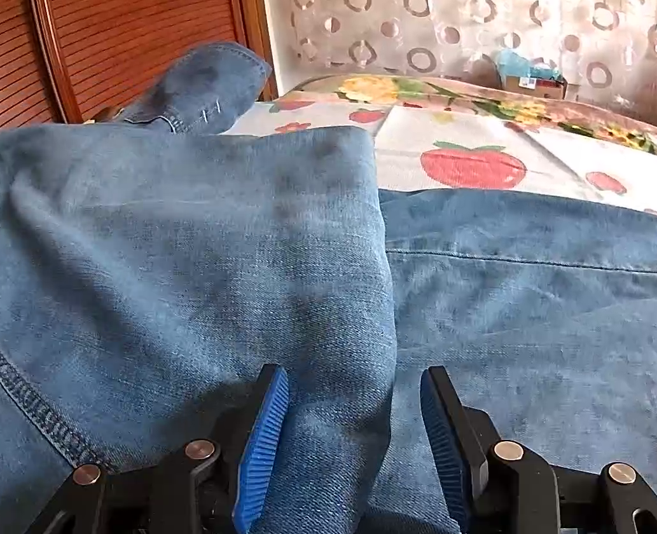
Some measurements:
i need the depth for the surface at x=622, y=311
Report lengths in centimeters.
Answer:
approx. 16.7 centimeters
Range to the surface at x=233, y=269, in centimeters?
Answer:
approx. 15.2 centimeters
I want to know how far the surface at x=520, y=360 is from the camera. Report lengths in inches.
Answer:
approx. 6.2 inches
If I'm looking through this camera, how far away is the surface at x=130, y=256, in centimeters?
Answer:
approx. 15.9 centimeters
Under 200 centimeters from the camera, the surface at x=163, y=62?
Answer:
yep
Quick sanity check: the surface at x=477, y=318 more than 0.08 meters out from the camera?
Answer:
yep
